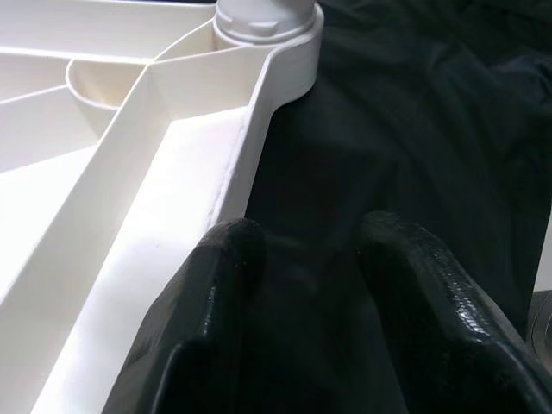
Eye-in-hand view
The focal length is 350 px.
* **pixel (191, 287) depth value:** 64 mm
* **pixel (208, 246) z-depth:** 75 mm
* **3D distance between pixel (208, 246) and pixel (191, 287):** 13 mm
